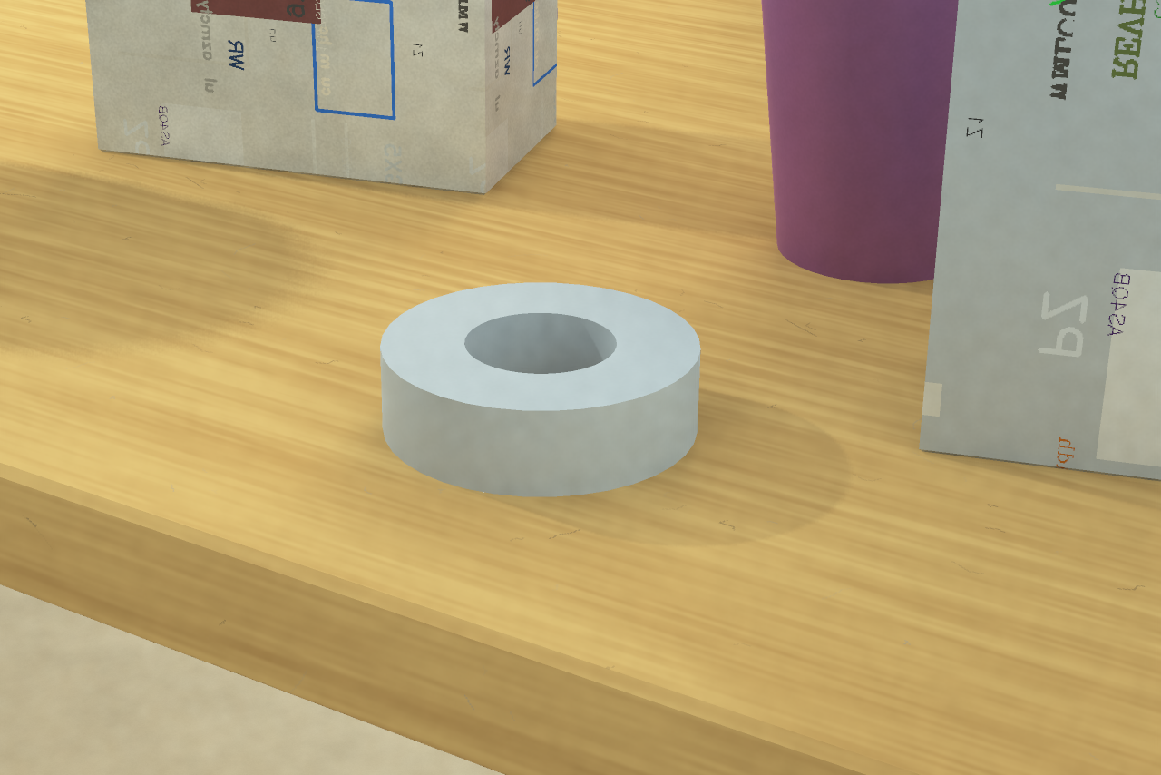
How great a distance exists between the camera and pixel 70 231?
0.556 metres

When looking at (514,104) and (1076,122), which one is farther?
(514,104)

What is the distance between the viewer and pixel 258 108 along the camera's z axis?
594mm

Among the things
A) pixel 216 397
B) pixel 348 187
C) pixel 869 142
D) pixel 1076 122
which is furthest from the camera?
pixel 348 187

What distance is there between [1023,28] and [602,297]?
0.114 meters

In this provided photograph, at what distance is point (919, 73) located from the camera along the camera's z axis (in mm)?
501

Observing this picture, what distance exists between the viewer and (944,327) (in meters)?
0.431

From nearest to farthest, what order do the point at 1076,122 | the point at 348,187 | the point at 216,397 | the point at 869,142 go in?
1. the point at 1076,122
2. the point at 216,397
3. the point at 869,142
4. the point at 348,187

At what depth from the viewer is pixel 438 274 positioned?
532 mm

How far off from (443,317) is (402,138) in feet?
0.456

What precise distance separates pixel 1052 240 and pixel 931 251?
0.361 feet

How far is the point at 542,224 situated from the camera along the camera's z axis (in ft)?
1.854

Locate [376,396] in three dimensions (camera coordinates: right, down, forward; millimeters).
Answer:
(-45, 2, 466)

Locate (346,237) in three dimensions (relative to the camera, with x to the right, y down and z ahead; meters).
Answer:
(-0.061, -0.039, 0.555)

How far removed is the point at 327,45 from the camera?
58.0cm

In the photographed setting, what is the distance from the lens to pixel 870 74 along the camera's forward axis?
0.502 m

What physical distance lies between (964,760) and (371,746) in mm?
1087

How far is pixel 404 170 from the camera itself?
58.9 cm

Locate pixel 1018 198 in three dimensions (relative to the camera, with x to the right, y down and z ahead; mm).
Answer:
(86, -37, 416)

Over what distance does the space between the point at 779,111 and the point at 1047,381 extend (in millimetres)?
125

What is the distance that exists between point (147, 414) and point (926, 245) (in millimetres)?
196

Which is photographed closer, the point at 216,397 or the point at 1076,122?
the point at 1076,122
